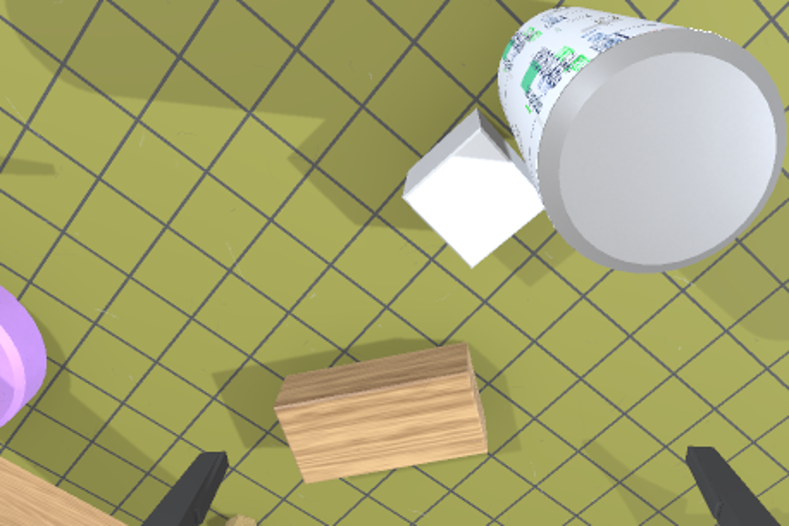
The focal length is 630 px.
Shift the hand to face the can seen at 641,135: how much over and up or down? right: 3.8 centimetres; up: 6.4 centimetres
left or right of the gripper, the block seen at 383,413? left
How far off is the block seen at 472,190 from whoever took this picture? 23.1 centimetres
Fingertips: closer than 10 centimetres to point 788,497? Reply YES or NO. NO
Along the approach axis only, how far from the fingertips to the can seen at 641,135? 2.2 centimetres
does the tool need to go right to center on point 753,93
Reply YES or NO. YES
Side offset from my fingertips to the block seen at 472,190? right: 0.7 centimetres
how far forward along the gripper's axis is the block seen at 383,413 relative to the finger tips 12.8 centimetres
